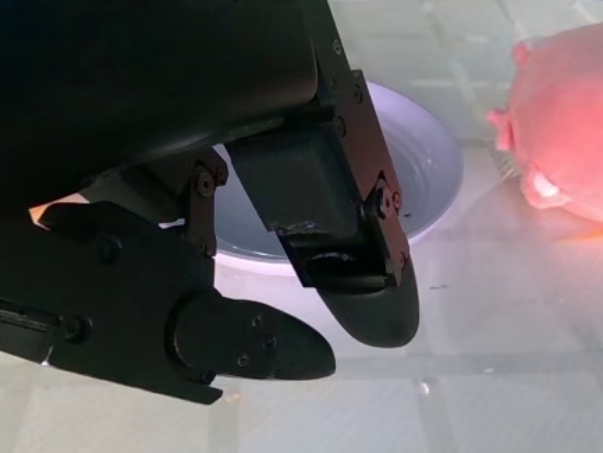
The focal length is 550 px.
### Which is closest to the camera between the spot at column 426, row 246 and the spot at column 64, row 400?
spot at column 64, row 400

### Guess how far the spot at column 336, row 170 is from the lens. I need it in cm. Number only.
11.1

### Where in the image do you see the plate, and how far from the camera (in cm)?
column 431, row 165, 34.4 centimetres

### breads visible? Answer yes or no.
no

